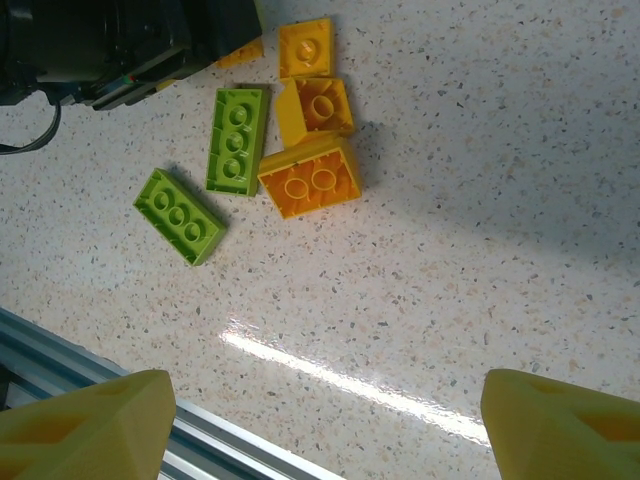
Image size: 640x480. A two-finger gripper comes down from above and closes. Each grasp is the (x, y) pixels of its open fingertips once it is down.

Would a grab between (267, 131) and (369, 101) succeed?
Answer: Yes

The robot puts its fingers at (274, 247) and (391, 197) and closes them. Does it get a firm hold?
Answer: No

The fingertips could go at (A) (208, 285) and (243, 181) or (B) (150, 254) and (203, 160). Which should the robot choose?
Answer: B

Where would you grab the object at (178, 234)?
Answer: [[172, 269], [201, 167]]

